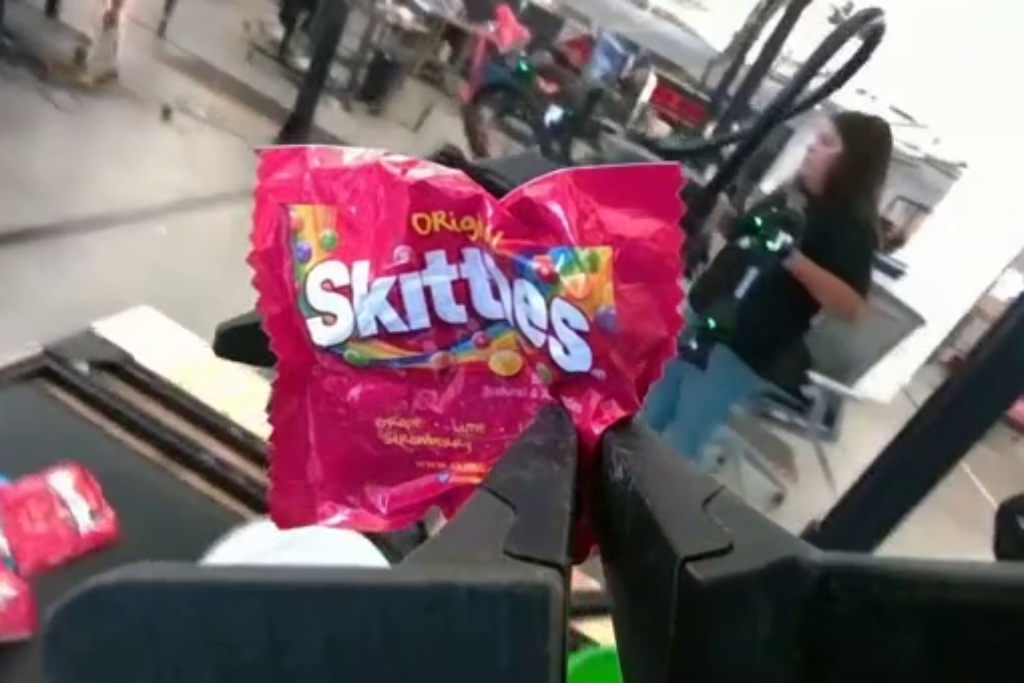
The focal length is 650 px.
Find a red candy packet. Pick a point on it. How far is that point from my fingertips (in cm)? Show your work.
Where the fingertips would meet: at (584, 440), depth ~ 11.0 cm
Red candy packet: at (460, 304), depth ~ 11.4 cm
Ahead = object depth - fingertip depth = 11.4 - 11.0 = 0.4 cm
Right of the fingertips ~ -2.1 cm
Down from the fingertips ~ -2.3 cm
Straight-line distance = sqrt(ahead**2 + right**2 + down**2) = sqrt(0.4**2 + (-2.1)**2 + (-2.3)**2) = 3.1 cm
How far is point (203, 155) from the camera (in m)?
3.592
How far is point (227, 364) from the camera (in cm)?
82.4
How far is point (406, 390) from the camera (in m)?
0.119
